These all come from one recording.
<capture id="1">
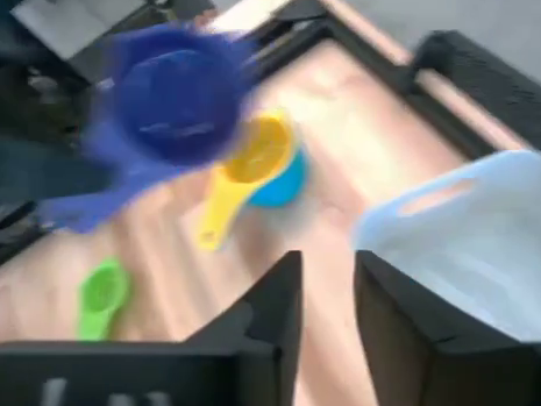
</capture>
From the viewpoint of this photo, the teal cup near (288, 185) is 367 mm away.
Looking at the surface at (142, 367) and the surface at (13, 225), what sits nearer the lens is the surface at (142, 367).
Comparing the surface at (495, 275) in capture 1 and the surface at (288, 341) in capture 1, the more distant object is the surface at (495, 275) in capture 1.
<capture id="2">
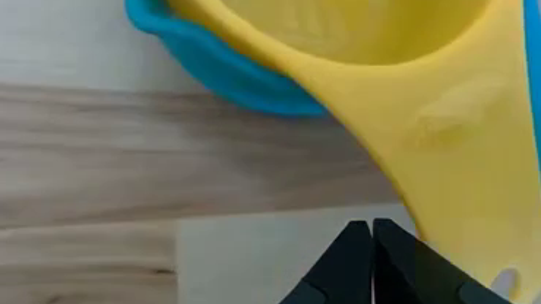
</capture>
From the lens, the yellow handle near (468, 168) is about 102 mm away.
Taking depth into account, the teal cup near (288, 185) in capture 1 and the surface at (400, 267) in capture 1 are 129 mm apart.
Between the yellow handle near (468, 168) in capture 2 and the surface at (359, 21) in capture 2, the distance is 59 mm.
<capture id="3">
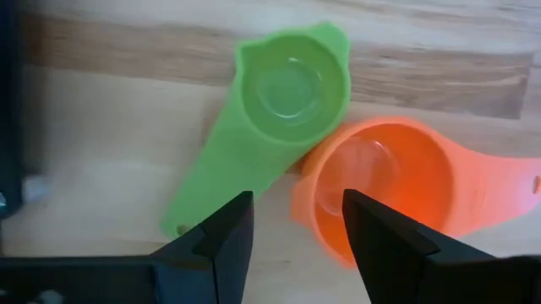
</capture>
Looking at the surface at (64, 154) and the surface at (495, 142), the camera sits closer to the surface at (64, 154).
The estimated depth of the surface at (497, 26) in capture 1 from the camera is 1352 mm.
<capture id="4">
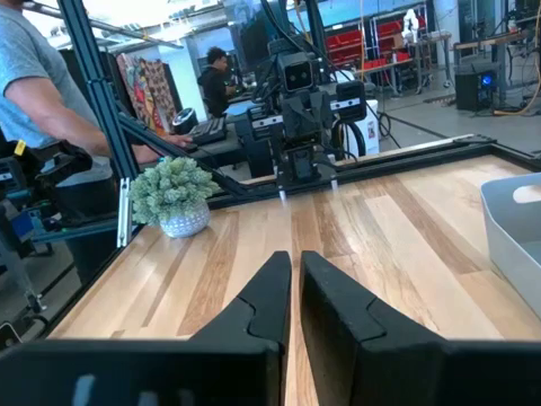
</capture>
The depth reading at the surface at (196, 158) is 762 mm.
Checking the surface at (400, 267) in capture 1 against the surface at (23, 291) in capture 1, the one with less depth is the surface at (400, 267) in capture 1.
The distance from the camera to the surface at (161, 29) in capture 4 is 3633 mm.
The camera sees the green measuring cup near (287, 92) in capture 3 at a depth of 149 mm.
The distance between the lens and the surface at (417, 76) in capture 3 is 157 mm.
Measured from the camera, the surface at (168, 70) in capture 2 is 139 mm away.
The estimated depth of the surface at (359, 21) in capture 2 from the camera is 139 mm.
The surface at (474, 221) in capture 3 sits 175 mm from the camera.
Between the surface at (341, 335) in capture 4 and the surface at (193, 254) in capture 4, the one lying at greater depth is the surface at (193, 254) in capture 4.
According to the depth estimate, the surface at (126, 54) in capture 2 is 137 mm from the camera.
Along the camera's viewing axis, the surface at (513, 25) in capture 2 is 96 mm out.
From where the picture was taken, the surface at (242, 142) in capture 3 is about 148 mm away.
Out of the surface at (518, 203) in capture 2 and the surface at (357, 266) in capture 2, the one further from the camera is the surface at (518, 203) in capture 2.
